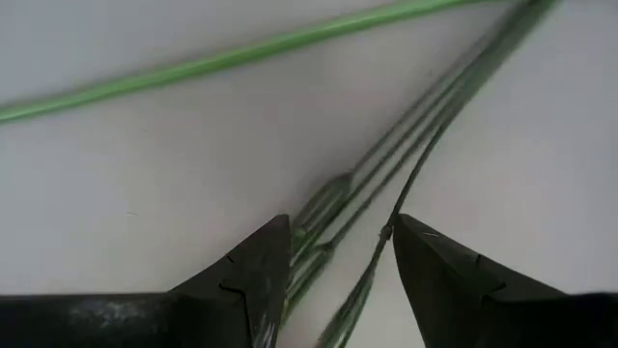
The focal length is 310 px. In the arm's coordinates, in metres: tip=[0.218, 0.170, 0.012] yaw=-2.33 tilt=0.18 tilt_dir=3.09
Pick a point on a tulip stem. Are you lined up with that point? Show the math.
Tulip stem: pixel (243, 55)
Going straight down, the gripper lands at: (332, 196)
Error right in the image ~ -0.030 m
Error up in the image ~ 0.055 m
Image right, in the arm's axes = (cos(yaw), sin(yaw)) = (cos(-2.33), sin(-2.33)) = (-0.688, -0.725)
Image up, in the arm's axes = (-sin(yaw), cos(yaw)) = (0.725, -0.688)
Move = error right * image right + error up * image up = -0.030 * (-0.688, -0.725) + 0.055 * (0.725, -0.688) = (0.061, -0.016) m
Target = tip + move = (0.218, 0.170) + (0.061, -0.016) = (0.279, 0.154) m
Distance to move = sqrt(0.061**2 + (-0.016)**2) = 0.063 m
Lined up (within 0.02 m)? 0.063 >= 0.02, so no
